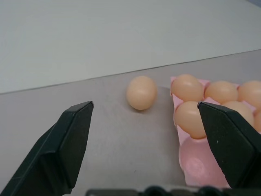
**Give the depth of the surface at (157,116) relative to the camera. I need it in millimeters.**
212mm.

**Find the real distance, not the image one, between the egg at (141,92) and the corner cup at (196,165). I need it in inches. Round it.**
4in.

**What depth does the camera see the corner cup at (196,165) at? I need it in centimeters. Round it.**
16cm.

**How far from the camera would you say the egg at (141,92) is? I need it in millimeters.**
201mm.

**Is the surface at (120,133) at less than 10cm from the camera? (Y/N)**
N.

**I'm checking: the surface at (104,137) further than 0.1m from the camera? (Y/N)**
Y.

